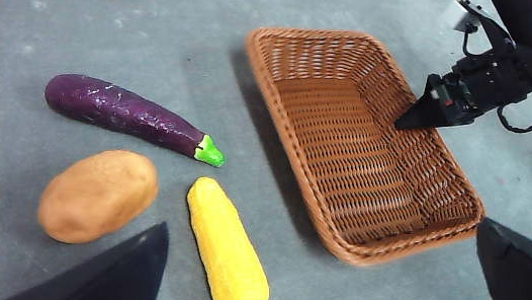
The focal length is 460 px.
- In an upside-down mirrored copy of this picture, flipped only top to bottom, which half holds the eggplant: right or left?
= left
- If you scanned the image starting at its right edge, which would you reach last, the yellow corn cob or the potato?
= the potato
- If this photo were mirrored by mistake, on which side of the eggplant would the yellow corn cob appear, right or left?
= left
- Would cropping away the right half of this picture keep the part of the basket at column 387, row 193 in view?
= no
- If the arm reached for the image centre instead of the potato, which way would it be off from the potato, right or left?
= right
